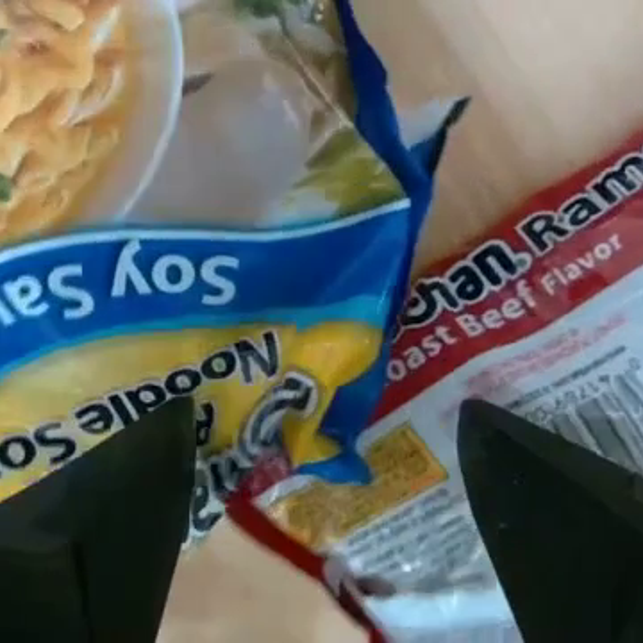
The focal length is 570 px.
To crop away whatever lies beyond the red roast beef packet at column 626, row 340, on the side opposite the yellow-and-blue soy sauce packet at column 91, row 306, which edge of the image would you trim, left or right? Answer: Right
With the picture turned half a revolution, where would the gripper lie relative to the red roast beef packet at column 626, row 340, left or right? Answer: Right
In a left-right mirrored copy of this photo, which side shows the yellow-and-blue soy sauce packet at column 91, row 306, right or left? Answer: Right
